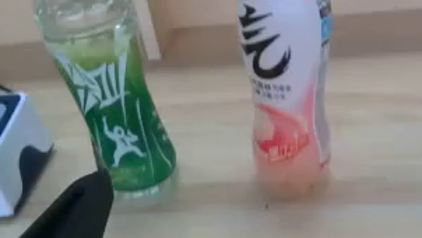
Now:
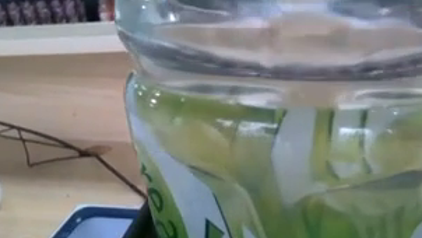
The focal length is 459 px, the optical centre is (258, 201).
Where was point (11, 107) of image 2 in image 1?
out of view
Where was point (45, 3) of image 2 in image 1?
out of view
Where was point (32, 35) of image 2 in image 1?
out of view
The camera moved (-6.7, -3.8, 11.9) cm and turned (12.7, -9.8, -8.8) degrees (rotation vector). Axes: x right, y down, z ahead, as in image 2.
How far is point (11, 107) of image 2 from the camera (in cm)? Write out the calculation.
Same point in image 1: out of view, so can't triangulate
Depth ≈ 74.4 cm
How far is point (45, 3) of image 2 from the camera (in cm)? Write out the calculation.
Same point in image 1: out of view, so can't triangulate
Depth ≈ 202.5 cm
